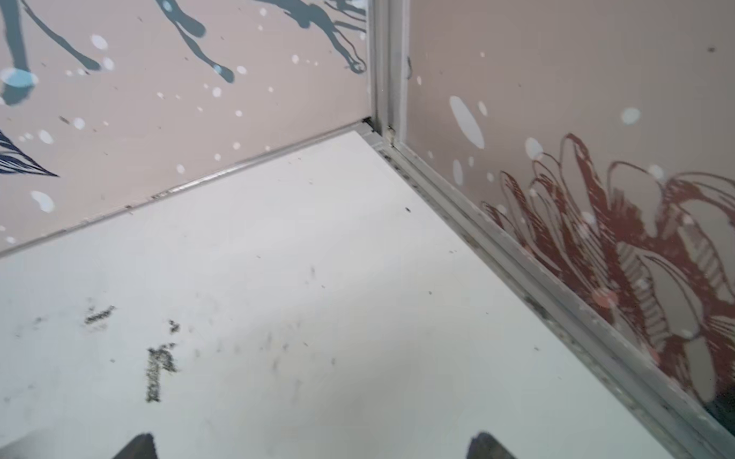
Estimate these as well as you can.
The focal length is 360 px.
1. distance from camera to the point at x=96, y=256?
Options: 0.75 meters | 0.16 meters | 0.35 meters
0.35 meters
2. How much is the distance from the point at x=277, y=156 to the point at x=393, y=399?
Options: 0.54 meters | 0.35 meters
0.35 meters
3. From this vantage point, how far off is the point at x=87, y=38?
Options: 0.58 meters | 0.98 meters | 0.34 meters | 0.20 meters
0.34 meters
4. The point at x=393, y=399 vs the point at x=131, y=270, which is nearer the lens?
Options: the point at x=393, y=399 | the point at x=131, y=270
the point at x=393, y=399
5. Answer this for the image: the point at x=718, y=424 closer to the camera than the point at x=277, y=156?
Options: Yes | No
Yes
